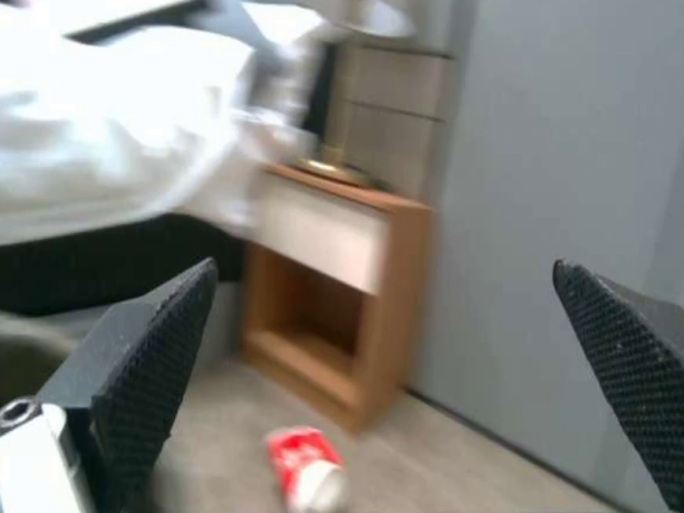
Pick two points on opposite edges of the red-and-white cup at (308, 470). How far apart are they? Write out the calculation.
Actual span ≈ 11.9 cm
Edge pixels: (278, 481), (340, 460)
Span in the image = √((340 - 278)² + (481 - 460)²) = 65 px
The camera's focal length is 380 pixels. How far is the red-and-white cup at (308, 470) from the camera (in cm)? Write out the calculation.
Depth = focal length · actual span / span in the image = 380 · 11.9 / 65 = 69.6 cm
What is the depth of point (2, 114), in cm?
53.1
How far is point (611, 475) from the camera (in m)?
0.95
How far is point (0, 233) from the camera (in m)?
0.56
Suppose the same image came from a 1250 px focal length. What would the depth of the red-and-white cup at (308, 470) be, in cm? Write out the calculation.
Depth = focal length · actual span / span in the image = 1250 · 11.9 / 65 = 228.8 cm
